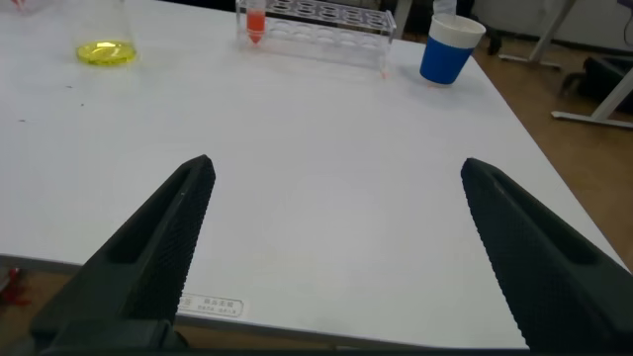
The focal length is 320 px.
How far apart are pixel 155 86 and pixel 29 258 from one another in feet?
0.825

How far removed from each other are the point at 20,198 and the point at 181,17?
1.492ft

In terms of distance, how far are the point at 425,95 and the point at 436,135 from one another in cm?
10.5

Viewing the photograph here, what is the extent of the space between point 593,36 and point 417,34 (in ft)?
6.070

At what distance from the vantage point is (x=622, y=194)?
1.584m

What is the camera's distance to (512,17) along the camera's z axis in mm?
3076

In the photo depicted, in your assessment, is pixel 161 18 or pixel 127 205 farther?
pixel 161 18

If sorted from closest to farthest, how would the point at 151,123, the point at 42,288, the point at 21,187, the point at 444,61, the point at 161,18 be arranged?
the point at 21,187, the point at 151,123, the point at 444,61, the point at 161,18, the point at 42,288

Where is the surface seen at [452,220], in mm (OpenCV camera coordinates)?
(131, 36, 304)

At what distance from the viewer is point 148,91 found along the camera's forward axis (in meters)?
0.393

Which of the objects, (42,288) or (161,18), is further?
(42,288)

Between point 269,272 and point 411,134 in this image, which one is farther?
point 411,134

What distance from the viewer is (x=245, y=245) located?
25.3cm

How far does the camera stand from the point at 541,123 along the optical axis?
199.3 cm

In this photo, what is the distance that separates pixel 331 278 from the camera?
0.243m

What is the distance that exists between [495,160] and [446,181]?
8.9cm

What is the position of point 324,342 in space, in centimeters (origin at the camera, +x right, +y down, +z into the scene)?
(0.7, 11.1, 22.0)

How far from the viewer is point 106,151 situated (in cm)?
30.7

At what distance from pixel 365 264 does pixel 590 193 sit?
1.846 metres

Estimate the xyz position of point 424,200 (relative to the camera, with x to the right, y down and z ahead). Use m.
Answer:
(0.110, 0.018, 0.318)

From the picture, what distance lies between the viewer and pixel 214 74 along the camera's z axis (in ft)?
1.458

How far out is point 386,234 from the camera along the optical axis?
28.0 centimetres

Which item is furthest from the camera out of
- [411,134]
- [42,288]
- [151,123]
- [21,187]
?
[42,288]
